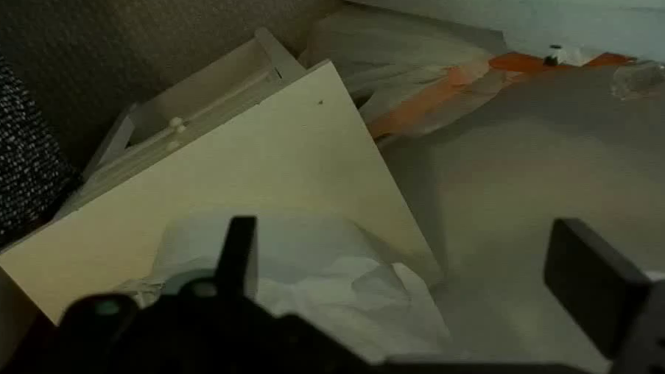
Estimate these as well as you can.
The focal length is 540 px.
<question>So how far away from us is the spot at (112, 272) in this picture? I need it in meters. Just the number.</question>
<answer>0.571</answer>
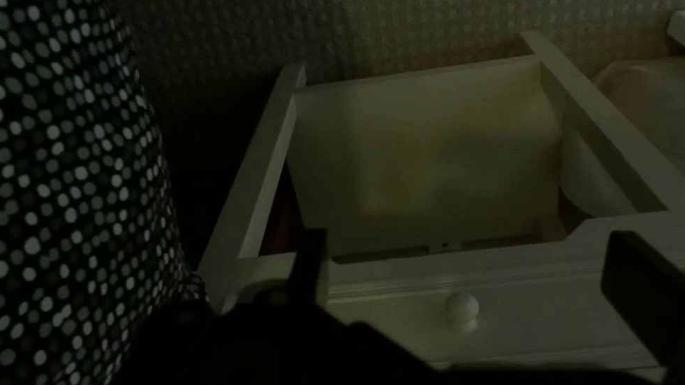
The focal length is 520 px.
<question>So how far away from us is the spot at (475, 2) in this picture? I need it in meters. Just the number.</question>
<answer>0.671</answer>
